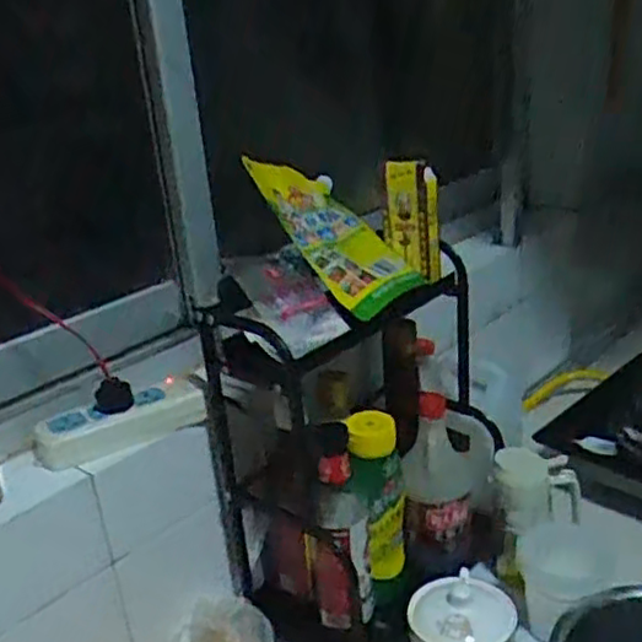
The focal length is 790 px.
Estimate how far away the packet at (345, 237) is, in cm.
86.0
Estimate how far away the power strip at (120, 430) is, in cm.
78.9
